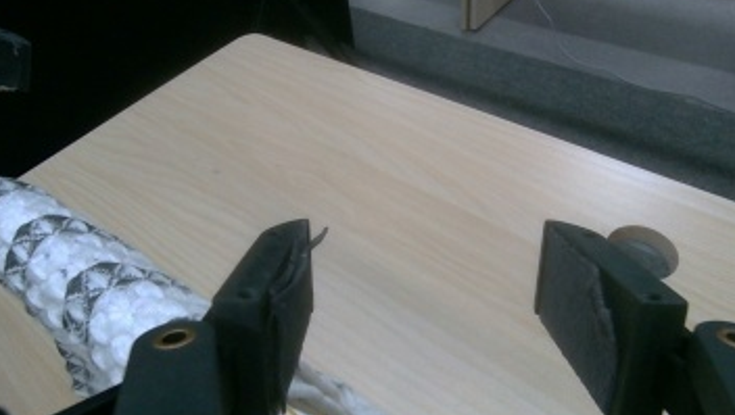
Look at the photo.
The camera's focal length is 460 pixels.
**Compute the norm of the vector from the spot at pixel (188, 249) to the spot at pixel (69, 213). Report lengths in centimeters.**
24.1 cm

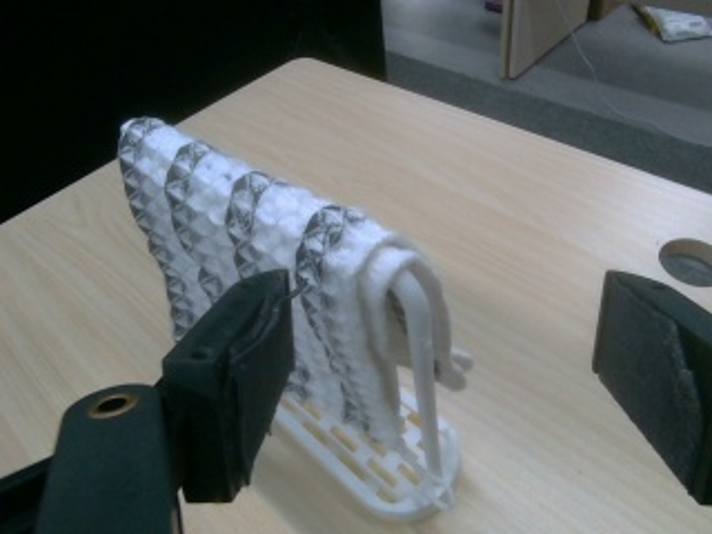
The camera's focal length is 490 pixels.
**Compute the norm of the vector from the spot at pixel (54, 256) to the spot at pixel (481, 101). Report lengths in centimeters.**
148.9 cm

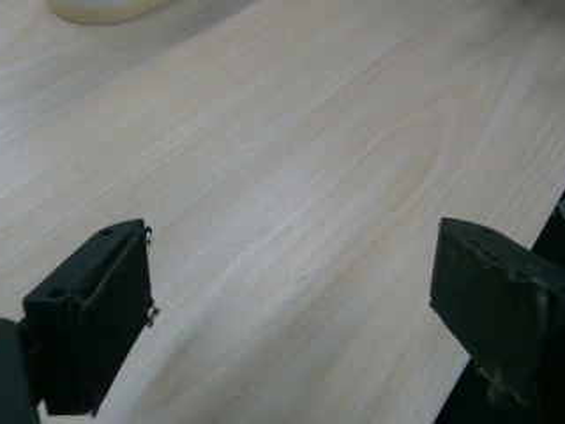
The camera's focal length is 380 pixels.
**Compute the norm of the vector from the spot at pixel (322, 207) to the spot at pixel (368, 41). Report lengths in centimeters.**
12.4 cm

